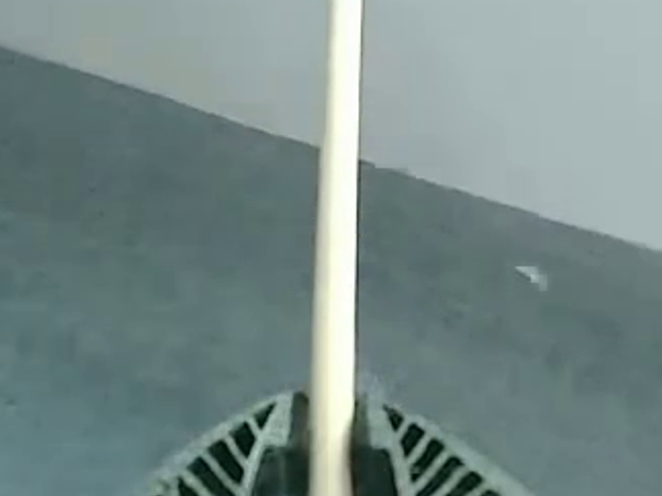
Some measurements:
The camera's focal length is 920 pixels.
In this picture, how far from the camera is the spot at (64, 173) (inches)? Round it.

Approximately 19 in

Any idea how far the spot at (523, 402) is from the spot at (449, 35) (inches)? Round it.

Approximately 7 in

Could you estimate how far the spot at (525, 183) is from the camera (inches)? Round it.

Approximately 19 in

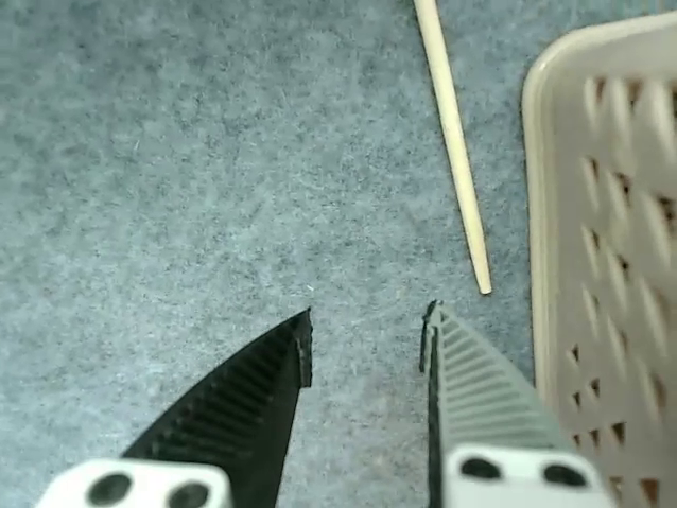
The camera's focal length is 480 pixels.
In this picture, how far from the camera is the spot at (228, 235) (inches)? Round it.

Approximately 6 in

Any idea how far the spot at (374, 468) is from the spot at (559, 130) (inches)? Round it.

Approximately 6 in

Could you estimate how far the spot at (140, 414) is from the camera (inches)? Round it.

Approximately 7 in

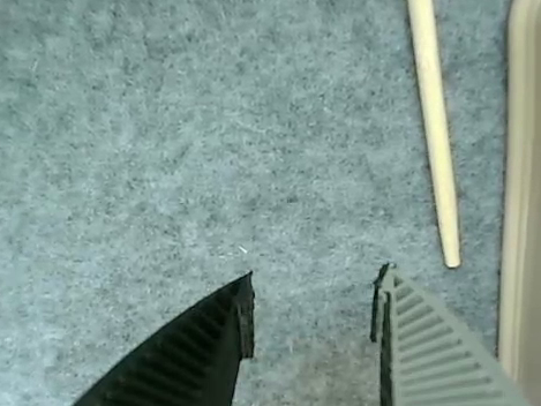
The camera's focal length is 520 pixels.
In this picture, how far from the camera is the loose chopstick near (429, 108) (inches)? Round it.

Approximately 5 in

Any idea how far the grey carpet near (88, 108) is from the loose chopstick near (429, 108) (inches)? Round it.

Approximately 4 in

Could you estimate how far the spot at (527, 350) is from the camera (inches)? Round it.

Approximately 6 in

